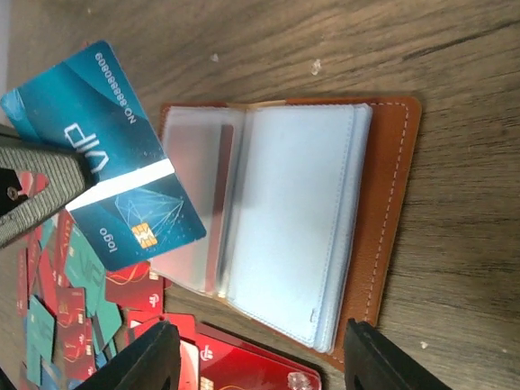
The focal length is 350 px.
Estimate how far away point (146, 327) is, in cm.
24.1
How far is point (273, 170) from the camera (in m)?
0.155
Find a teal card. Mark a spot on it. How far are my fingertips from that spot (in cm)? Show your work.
Where the fingertips would meet: at (261, 343), depth ≈ 9.5 cm
Teal card: at (114, 153), depth ≈ 14.1 cm
Ahead = object depth − fingertip depth = 14.1 − 9.5 = 4.6 cm
Right of the fingertips ≈ -5.8 cm
Down from the fingertips ≈ -6.0 cm
Straight-line distance = √(ahead² + right² + down²) = √(4.6² + (-5.8)² + (-6.0)²) = 9.5 cm
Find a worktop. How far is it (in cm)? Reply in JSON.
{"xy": [473, 271], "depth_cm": 10.9}
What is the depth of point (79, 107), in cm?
13.6
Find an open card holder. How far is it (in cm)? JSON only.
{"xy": [329, 217], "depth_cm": 13.4}
